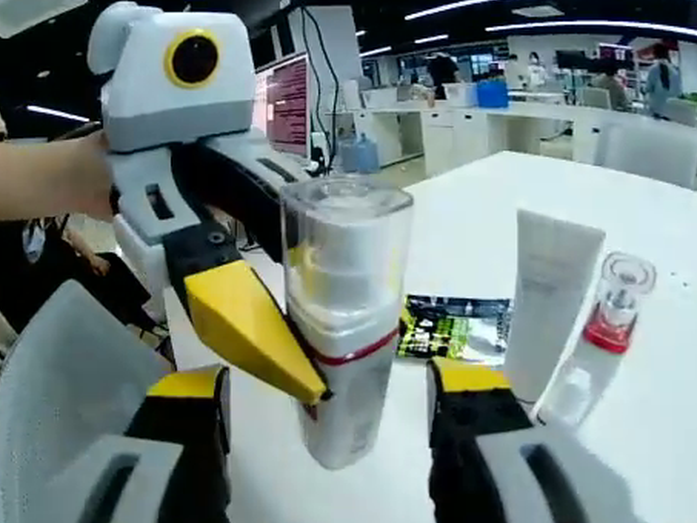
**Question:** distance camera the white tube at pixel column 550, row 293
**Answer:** Approx. 17.8 cm

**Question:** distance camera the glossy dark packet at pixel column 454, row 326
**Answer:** Approx. 36.2 cm

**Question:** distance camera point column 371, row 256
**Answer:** Approx. 7.4 cm

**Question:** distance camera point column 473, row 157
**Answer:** Approx. 263.1 cm

